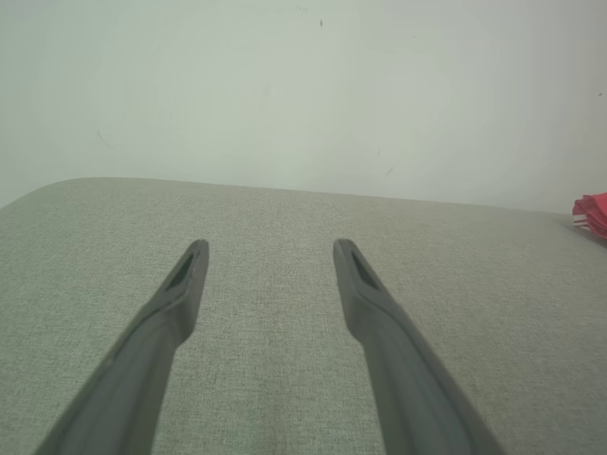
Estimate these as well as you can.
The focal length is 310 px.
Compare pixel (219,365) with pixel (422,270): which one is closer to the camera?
pixel (219,365)

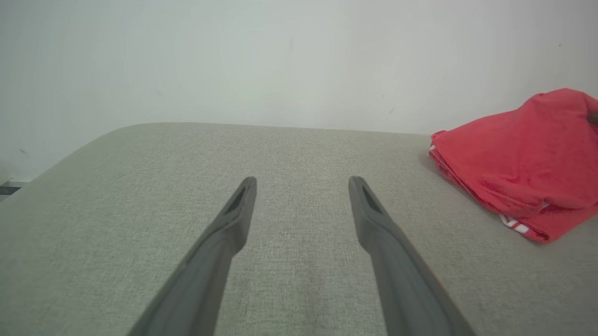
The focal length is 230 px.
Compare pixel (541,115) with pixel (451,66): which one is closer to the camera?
pixel (541,115)

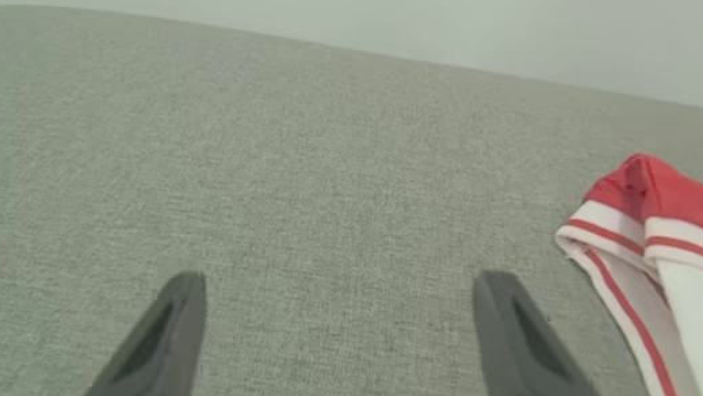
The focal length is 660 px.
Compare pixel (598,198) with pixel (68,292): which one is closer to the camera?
pixel (68,292)

